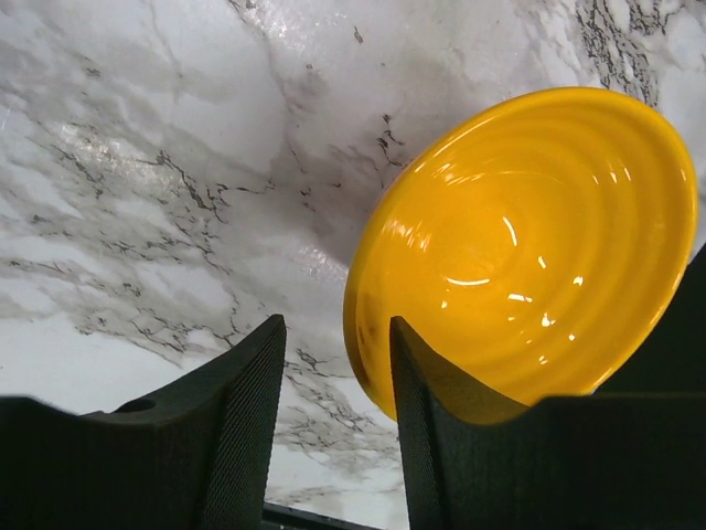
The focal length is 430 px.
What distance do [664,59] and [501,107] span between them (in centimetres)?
15.0

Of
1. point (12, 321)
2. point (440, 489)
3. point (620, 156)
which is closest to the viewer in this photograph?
point (440, 489)

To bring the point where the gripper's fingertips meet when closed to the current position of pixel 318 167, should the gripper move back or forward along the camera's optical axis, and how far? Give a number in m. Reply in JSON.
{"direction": "forward", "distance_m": 0.034}

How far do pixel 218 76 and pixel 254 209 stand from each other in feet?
0.17

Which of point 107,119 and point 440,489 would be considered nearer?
point 440,489

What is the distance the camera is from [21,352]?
0.19 meters

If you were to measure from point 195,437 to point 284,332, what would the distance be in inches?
3.15

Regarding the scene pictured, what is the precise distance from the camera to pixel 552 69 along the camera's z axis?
0.616 feet

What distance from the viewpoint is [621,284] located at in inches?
6.58

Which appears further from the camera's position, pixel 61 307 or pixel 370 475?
pixel 370 475

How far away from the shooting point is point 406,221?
6.10 inches

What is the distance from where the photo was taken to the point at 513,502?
0.130ft

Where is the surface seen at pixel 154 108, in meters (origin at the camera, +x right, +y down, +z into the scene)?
(-0.076, -0.061, 0.161)

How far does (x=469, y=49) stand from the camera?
0.580ft

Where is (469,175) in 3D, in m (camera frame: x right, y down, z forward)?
(0.041, -0.034, 0.155)

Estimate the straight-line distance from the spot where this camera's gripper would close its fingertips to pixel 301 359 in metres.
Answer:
0.08

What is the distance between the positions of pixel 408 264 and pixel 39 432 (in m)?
0.14

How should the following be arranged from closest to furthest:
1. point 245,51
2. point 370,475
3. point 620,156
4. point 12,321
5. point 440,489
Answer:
point 440,489 → point 620,156 → point 245,51 → point 12,321 → point 370,475

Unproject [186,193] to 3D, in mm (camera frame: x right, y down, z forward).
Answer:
(-69, -31, 176)

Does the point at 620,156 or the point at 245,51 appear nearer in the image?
the point at 620,156

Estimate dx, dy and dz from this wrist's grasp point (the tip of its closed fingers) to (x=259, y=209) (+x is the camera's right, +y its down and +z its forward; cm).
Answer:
(-3.5, -4.5, 3.6)

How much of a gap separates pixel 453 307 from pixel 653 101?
143 mm

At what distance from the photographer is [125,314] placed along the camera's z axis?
0.19m

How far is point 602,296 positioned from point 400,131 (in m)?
0.11

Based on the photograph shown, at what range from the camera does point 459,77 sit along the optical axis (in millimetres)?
181

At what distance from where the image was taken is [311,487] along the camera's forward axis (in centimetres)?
26.2

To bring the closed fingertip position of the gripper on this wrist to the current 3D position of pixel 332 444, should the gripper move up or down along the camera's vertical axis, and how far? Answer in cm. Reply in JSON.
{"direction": "down", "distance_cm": 8.2}
